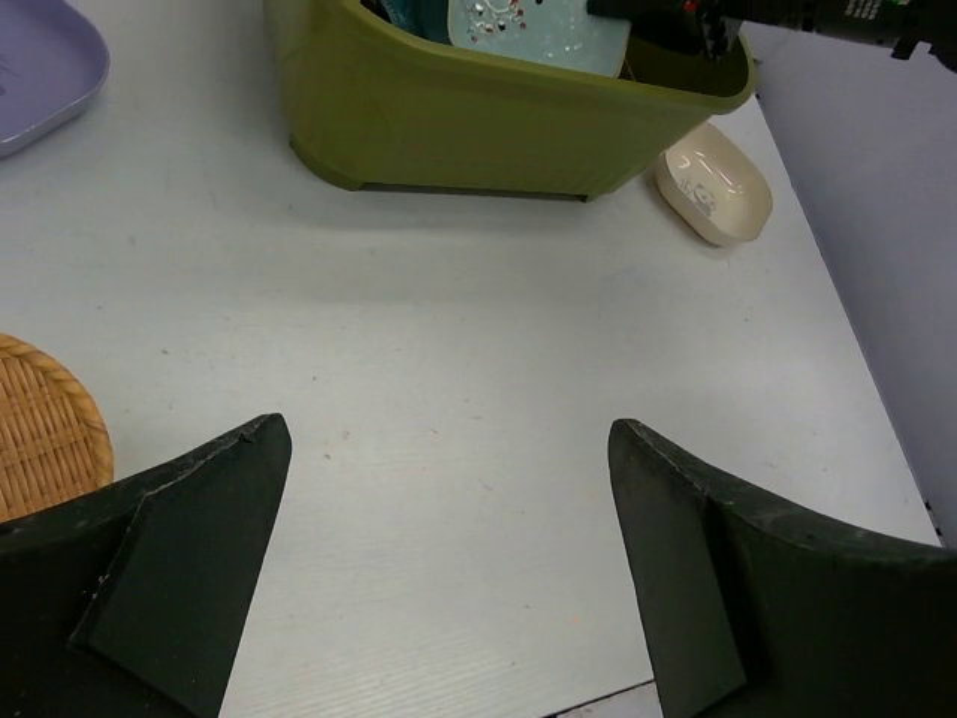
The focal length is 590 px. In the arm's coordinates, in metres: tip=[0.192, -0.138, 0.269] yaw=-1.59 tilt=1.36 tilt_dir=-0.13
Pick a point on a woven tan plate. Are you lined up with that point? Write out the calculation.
Woven tan plate: at (54, 442)
Going straight down, the gripper lands at: (270, 552)
Offset right in the image ~ -0.124 m
Offset up in the image ~ 0.048 m
Image right, in the arm's axes = (cos(yaw), sin(yaw)) = (cos(-1.59), sin(-1.59)) = (-0.019, -1.000)
Image up, in the arm's axes = (-sin(yaw), cos(yaw)) = (1.000, -0.019)
Move = offset right * image right + offset up * image up = -0.124 * (-0.019, -1.000) + 0.048 * (1.000, -0.019) = (0.050, 0.123) m
Goal = tip + move = (0.192, -0.138) + (0.050, 0.123) = (0.242, -0.015) m
Length of the move = sqrt(0.050**2 + 0.123**2) = 0.133 m
Lined up (within 0.02 m)? 0.133 >= 0.02, so no
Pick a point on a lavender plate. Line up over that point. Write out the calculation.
Lavender plate: at (54, 59)
Going straight down, the gripper lands at: (270, 552)
Offset right in the image ~ -0.192 m
Offset up in the image ~ 0.309 m
Image right, in the arm's axes = (cos(yaw), sin(yaw)) = (cos(-1.59), sin(-1.59)) = (-0.019, -1.000)
Image up, in the arm's axes = (-sin(yaw), cos(yaw)) = (1.000, -0.019)
Move = offset right * image right + offset up * image up = -0.192 * (-0.019, -1.000) + 0.309 * (1.000, -0.019) = (0.313, 0.186) m
Goal = tip + move = (0.192, -0.138) + (0.313, 0.186) = (0.505, 0.048) m
Length of the move = sqrt(0.313**2 + 0.186**2) = 0.364 m
Lined up before moving (within 0.02 m)? 0.364 >= 0.02, so no
